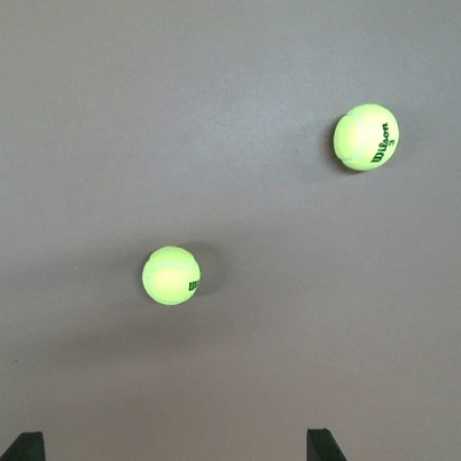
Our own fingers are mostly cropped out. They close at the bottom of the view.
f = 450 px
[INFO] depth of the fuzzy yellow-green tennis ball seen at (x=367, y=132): 46.5 cm.
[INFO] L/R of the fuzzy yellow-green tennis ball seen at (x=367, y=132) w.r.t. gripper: Right.
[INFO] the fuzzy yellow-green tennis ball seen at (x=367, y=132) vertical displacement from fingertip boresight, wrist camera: Up: 17.6 cm.
